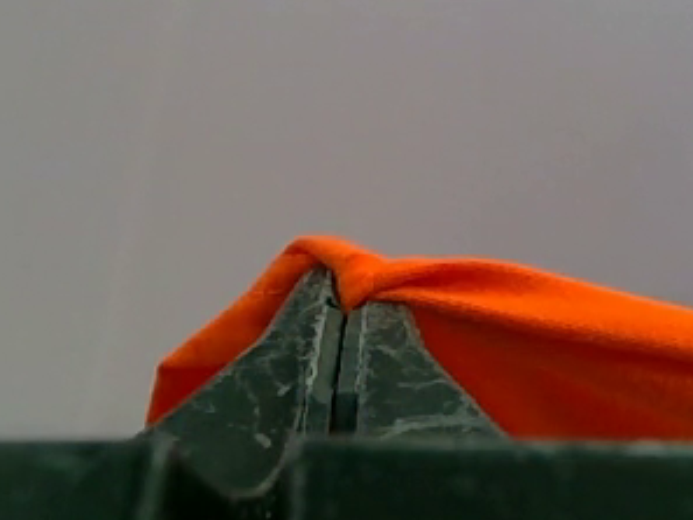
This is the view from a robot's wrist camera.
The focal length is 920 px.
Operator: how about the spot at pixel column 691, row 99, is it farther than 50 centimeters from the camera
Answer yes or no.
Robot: yes
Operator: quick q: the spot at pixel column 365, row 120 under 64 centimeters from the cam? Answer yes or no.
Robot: no
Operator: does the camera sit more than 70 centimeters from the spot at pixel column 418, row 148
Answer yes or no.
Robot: yes
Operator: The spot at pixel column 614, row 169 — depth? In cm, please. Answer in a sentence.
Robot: Judging by eye, the spot at pixel column 614, row 169 is 96.7 centimeters from the camera.
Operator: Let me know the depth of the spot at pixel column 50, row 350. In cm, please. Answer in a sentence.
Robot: The camera's distance to the spot at pixel column 50, row 350 comes out to 88.6 centimeters.
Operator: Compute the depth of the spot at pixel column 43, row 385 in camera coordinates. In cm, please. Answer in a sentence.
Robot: In camera coordinates, the spot at pixel column 43, row 385 has a depth of 89.9 centimeters.
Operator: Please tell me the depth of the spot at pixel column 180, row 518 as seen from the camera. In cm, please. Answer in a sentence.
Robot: Judging by eye, the spot at pixel column 180, row 518 is 4.4 centimeters from the camera.
